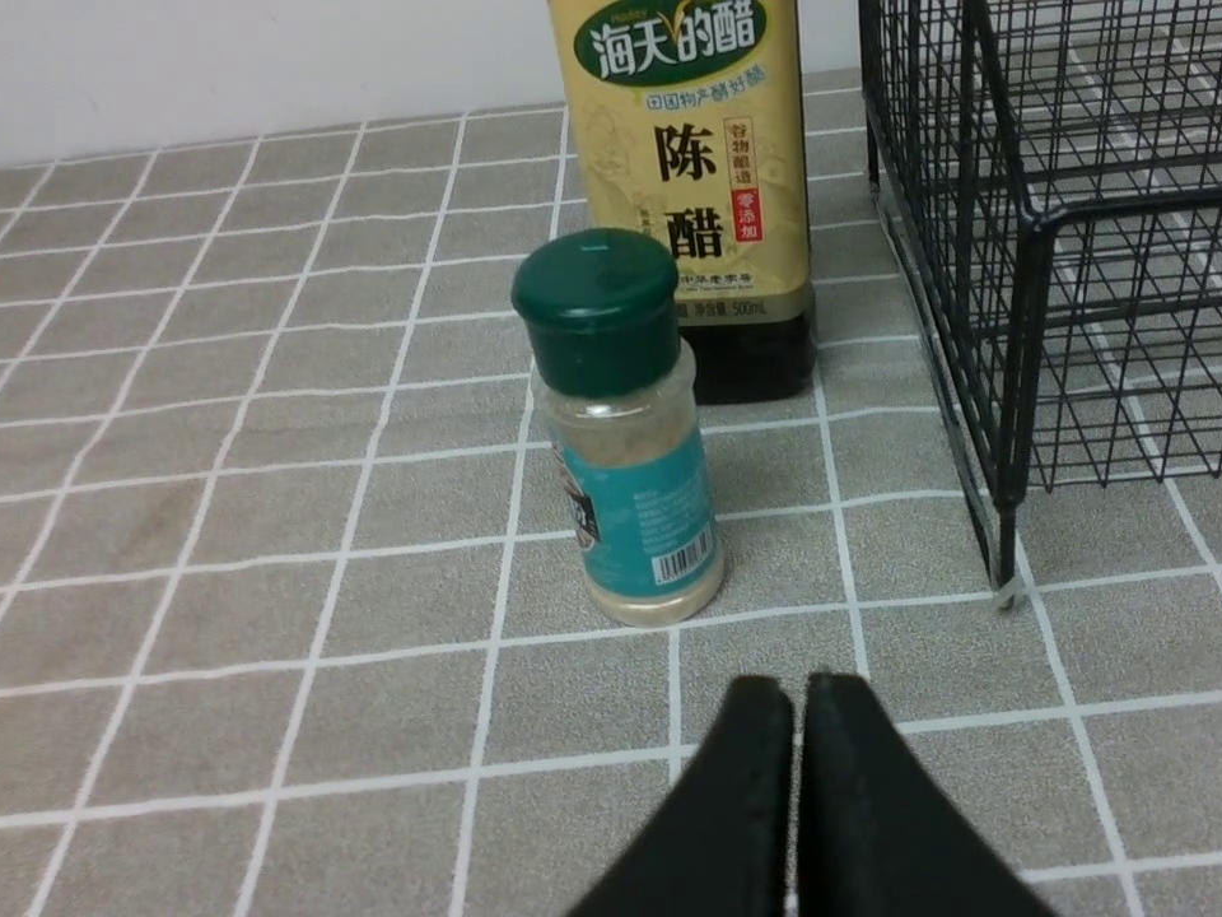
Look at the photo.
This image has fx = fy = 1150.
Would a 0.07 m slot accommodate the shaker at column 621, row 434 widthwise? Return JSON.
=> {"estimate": true}
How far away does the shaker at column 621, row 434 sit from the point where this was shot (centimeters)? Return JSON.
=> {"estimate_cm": 25.5}
